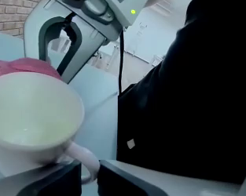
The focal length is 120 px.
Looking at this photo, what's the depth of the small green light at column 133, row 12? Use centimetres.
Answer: 10.9 centimetres
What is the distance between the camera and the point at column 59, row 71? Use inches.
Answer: 4.6 inches
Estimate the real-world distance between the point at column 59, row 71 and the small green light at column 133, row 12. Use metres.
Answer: 0.101 metres
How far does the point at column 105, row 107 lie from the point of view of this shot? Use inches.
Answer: 11.2 inches
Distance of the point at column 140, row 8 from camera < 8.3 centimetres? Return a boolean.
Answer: False
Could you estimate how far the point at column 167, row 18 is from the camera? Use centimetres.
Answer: 329.9 centimetres
